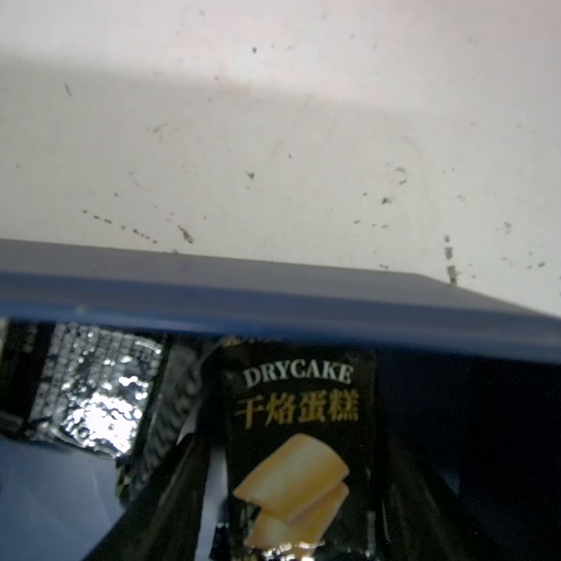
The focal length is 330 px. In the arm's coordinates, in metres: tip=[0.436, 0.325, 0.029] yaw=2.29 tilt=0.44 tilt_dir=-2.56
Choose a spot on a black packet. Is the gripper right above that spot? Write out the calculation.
Black packet: pixel (299, 411)
Spot straight below the gripper: (291, 450)
Gap right in the picture ≈ 0.001 m
Gap up in the picture ≈ 0.019 m
Picture right, in the arm's axes = (cos(yaw), sin(yaw)) = (cos(2.29), sin(2.29)) = (-0.659, 0.752)
Picture up, in the arm's axes = (-sin(yaw), cos(yaw)) = (-0.752, -0.659)
Move = gap right × picture right + gap up × picture up = 0.001 × (-0.659, 0.752) + 0.019 × (-0.752, -0.659) = (-0.015, -0.012) m
Target = tip + move = (0.436, 0.325) + (-0.015, -0.012) = (0.421, 0.313) m
Length of the move = √((-0.015)² + (-0.012)²) = 0.019 m
Lined up (within 0.02 m)? 0.019 < 0.02, so yes
